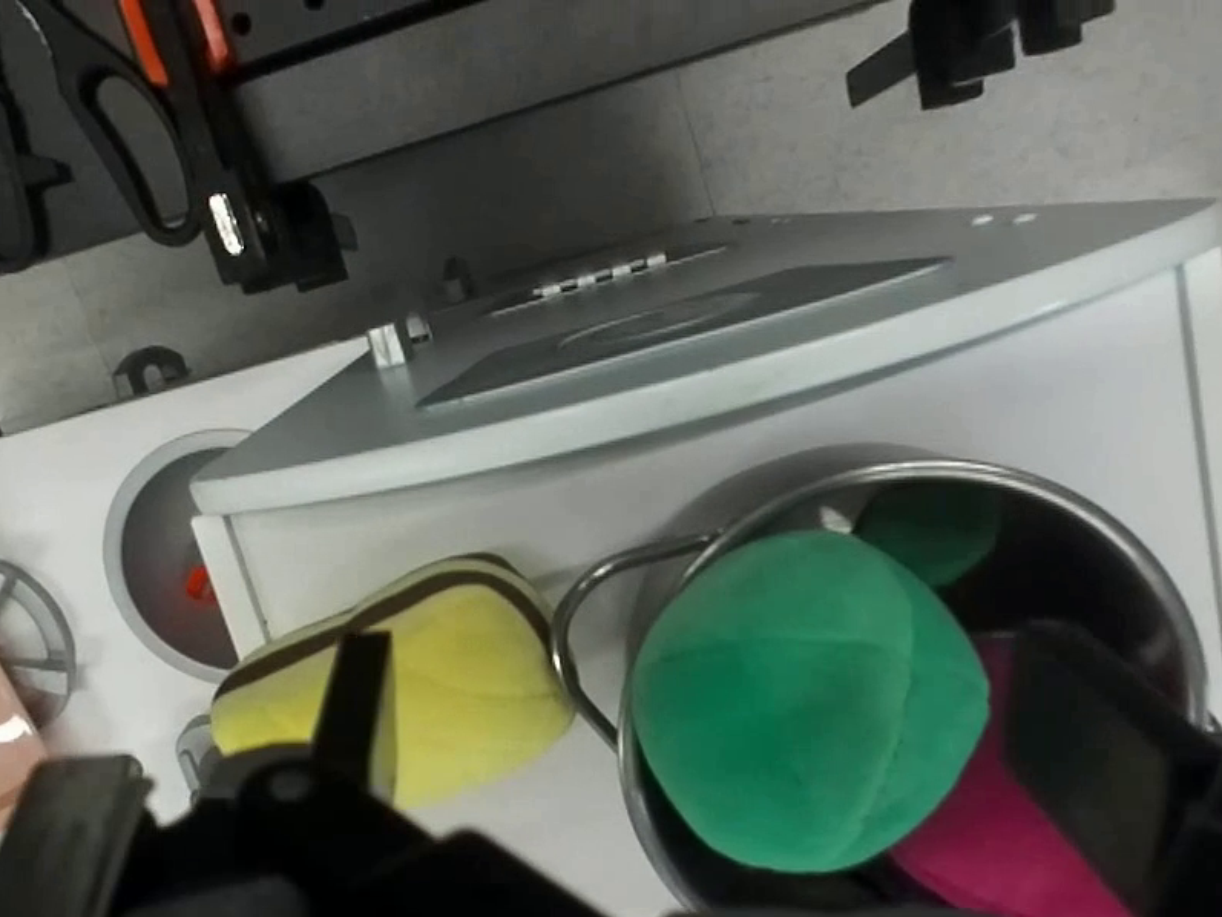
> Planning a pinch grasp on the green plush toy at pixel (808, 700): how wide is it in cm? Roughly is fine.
approx. 6 centimeters
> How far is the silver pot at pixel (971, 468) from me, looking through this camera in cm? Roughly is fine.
approx. 22 centimeters
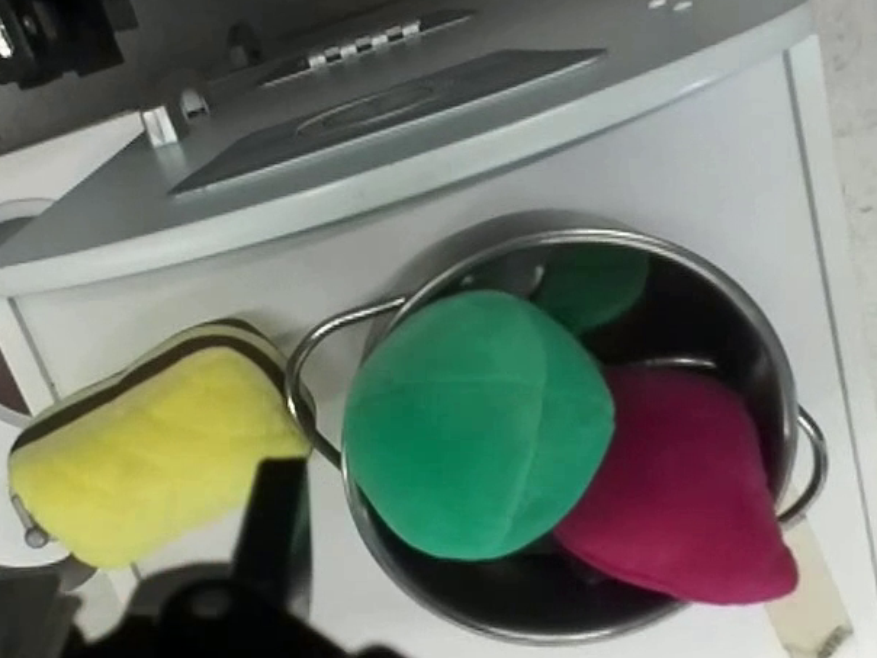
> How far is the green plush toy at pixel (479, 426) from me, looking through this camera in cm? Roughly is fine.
approx. 23 centimeters
